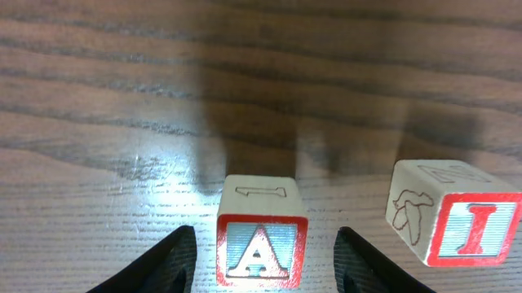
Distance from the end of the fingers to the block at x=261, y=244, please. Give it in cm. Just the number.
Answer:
1.0
